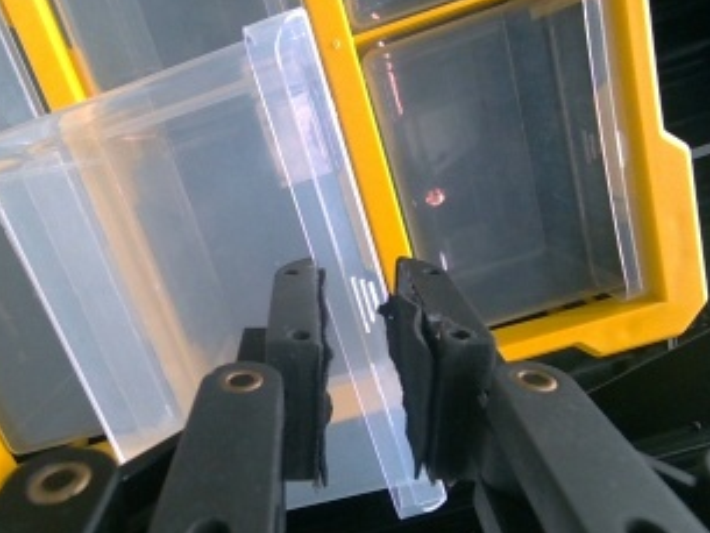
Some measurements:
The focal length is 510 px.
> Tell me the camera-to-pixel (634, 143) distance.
7.0 in
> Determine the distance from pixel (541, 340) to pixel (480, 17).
4.6 in
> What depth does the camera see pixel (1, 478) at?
7.9 in
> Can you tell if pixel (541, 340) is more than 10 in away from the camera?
no
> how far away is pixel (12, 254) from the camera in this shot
7.2 in
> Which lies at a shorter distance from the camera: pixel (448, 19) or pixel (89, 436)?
pixel (448, 19)
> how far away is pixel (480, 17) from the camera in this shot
6.9 in
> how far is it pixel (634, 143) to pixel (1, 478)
11.0 in
